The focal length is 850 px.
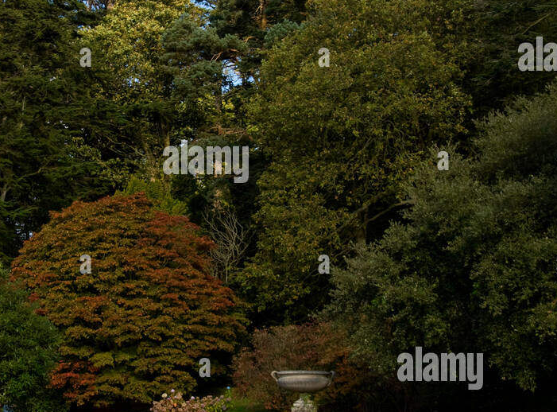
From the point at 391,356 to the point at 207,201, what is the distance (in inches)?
817

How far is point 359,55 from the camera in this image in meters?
28.5

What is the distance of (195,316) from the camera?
104 feet

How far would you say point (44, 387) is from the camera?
21.4 m

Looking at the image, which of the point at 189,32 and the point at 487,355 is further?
the point at 189,32

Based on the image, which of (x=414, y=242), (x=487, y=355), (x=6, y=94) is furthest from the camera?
(x=6, y=94)

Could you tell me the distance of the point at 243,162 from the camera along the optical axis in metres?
35.9

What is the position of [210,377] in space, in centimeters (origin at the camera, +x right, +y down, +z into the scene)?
(-280, 707, 3517)

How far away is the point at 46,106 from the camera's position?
39.2 meters

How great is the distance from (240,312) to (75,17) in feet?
64.7

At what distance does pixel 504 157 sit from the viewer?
70.0 ft

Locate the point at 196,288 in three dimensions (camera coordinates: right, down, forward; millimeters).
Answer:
(-3113, 3123, 32254)

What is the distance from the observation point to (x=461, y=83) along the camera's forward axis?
30.7 meters

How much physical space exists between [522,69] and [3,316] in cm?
1677

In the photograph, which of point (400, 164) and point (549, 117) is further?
point (400, 164)

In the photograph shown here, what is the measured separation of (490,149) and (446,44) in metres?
8.91

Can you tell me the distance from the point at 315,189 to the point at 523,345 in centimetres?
1297

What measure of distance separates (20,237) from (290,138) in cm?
1798

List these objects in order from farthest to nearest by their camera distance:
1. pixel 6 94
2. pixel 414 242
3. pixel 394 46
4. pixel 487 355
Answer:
1. pixel 6 94
2. pixel 394 46
3. pixel 487 355
4. pixel 414 242

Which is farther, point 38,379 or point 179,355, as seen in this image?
point 179,355

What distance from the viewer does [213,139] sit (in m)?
36.8

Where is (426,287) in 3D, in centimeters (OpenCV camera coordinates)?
(324, 180, 1919)

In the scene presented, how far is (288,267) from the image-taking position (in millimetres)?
29641
